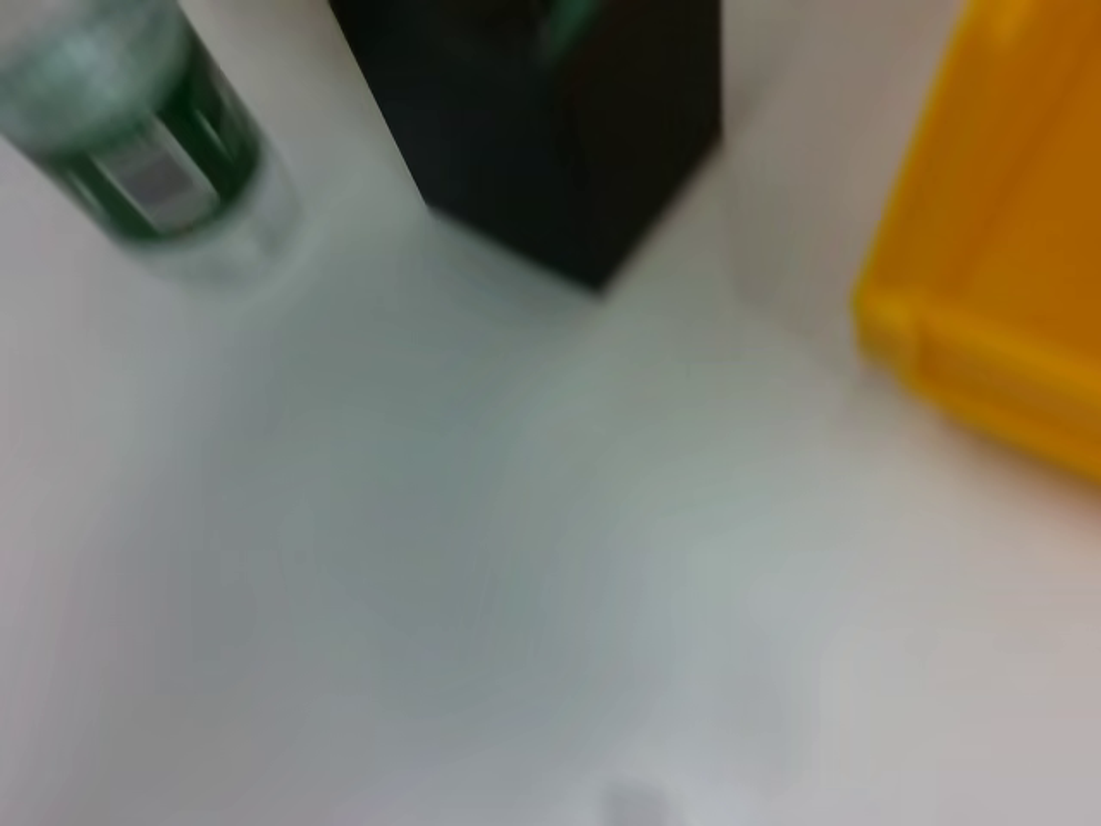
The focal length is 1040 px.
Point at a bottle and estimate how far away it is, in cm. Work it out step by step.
Location: (121, 107)
Edges: (56, 185), (223, 75)
Size in pixels = sqrt((223 - 56)^2 + (185 - 75)^2) = 200 px
Physical size: about 5.3 cm
Depth = focal length * physical size / size in pixels = 1040 * 5.3 / 200 = 27.6 cm
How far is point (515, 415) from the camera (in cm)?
30.5
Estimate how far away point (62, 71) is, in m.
0.252
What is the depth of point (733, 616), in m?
0.271
